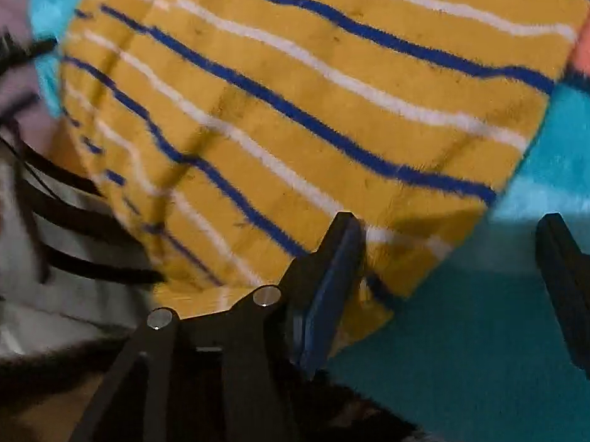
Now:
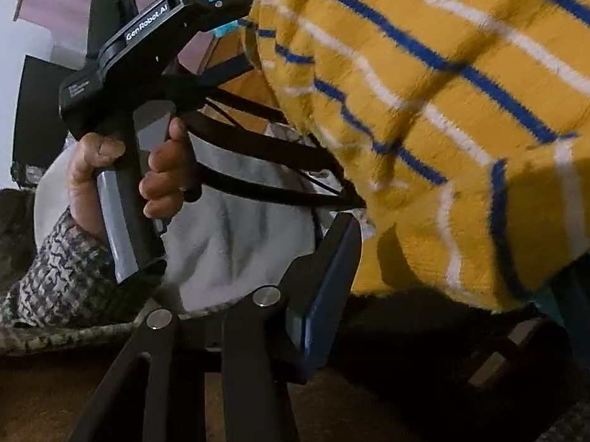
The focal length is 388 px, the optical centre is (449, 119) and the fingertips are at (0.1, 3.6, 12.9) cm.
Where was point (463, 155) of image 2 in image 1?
[204, 236]
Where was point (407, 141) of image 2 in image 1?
[167, 224]
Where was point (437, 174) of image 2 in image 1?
[190, 253]
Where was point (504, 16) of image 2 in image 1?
[218, 113]
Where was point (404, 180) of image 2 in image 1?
[173, 255]
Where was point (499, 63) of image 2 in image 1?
[220, 154]
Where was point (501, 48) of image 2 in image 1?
[221, 141]
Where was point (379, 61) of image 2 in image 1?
[144, 154]
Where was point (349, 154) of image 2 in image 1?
[137, 233]
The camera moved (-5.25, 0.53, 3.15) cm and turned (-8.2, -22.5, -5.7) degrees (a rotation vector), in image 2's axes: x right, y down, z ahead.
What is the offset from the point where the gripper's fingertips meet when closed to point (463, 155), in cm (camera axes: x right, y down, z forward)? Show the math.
In image 1: (204, 236)
Lens distortion: too large to triangulate
Estimated depth ≈ 13.7 cm
Right of the camera = (x - centre x) · depth / focal length = (463 - 449) · 13.7 / 388 = 0.5 cm
Down from the camera = (y - centre y) · depth / focal length = (155 - 119) · 13.7 / 388 = 1.3 cm
From the fingertips = (right, down, depth) - fingertips = (0.5, 1.3, 13.7) - (0.1, 3.6, 12.9) = (0.4, -2.3, 0.8) cm
Between the fingers? no
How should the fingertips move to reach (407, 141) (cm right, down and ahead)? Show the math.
In image 1: (167, 224)
Lens distortion: too large to triangulate
Estimated depth ≈ 14.9 cm
Right of the camera = (x - centre x) · depth / focal length = (407 - 449) · 14.9 / 388 = -1.6 cm
Down from the camera = (y - centre y) · depth / focal length = (141 - 119) · 14.9 / 388 = 0.8 cm
From the fingertips = (right, down, depth) - fingertips = (-1.6, 0.8, 14.9) - (0.1, 3.6, 12.9) = (-1.7, -2.8, 2.0) cm
Between the fingers? no
